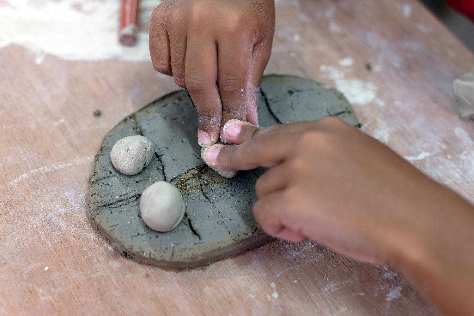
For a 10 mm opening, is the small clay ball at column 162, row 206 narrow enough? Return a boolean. False
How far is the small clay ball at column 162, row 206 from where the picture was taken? The small clay ball at column 162, row 206 sits about 264 mm away.
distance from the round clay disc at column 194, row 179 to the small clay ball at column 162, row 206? Looks like 43 mm.
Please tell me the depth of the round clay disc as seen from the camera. Somewhere near 302 mm.
